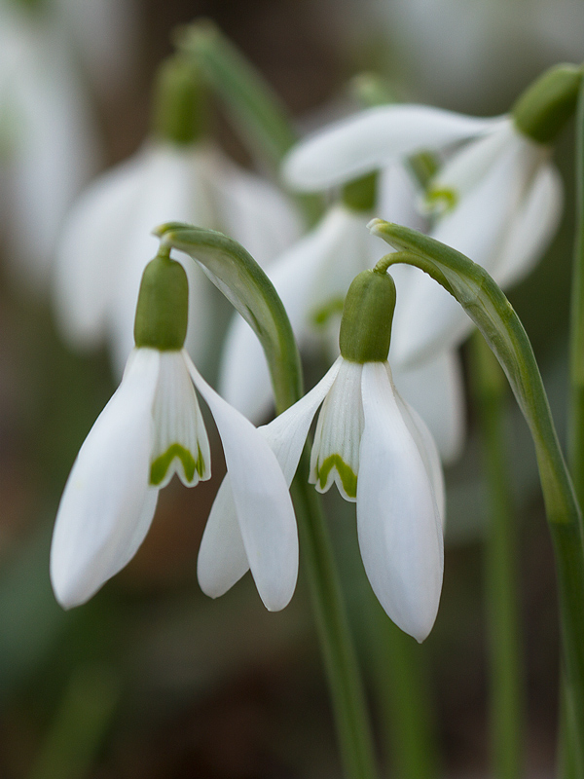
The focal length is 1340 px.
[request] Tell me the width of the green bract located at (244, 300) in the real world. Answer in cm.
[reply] 0.3
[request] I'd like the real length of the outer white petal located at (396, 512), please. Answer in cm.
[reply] 2.2
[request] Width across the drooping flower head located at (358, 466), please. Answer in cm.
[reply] 1.8
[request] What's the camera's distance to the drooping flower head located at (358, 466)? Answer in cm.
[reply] 11.1
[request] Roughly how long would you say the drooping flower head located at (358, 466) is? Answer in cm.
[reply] 2.9
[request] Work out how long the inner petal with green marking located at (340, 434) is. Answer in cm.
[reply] 1.1
